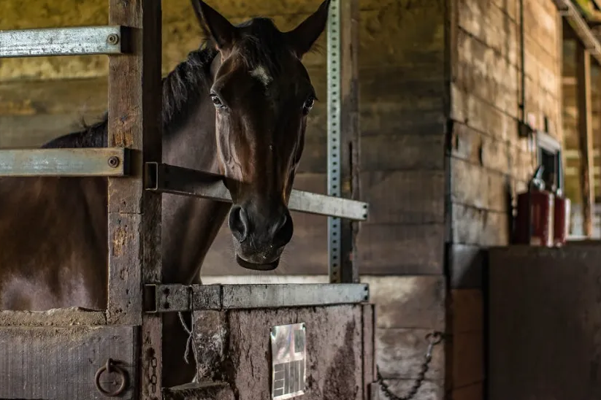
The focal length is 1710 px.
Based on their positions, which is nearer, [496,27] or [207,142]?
[207,142]

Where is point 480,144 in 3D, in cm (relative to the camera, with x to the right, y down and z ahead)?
(115, -35, 1095)

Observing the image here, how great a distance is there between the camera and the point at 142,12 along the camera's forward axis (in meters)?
3.96

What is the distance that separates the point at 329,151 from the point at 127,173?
2.79 m

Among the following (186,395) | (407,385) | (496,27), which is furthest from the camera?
(496,27)

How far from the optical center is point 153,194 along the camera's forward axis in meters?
3.95

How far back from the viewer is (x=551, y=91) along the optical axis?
49.1 feet

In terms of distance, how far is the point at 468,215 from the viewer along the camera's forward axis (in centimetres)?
1043

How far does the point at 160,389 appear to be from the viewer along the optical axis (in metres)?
3.84

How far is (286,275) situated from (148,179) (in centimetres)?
582

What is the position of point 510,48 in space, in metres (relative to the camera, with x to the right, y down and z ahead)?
(1.54, -1.11, 12.54)

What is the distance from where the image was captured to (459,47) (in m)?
10.2

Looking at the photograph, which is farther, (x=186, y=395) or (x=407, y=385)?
(x=407, y=385)

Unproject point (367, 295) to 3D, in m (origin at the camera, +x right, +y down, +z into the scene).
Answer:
(0.26, 0.37, 6.52)

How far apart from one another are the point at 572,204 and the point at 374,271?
18.0m

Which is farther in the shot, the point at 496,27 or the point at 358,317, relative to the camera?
the point at 496,27

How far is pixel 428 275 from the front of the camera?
9.67 m

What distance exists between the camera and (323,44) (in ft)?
29.9

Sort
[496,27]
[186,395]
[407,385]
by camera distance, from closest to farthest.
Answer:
[186,395]
[407,385]
[496,27]

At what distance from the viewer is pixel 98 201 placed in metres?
5.34

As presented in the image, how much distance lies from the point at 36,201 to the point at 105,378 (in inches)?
73.5

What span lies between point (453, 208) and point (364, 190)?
542 mm

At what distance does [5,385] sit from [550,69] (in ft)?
38.1
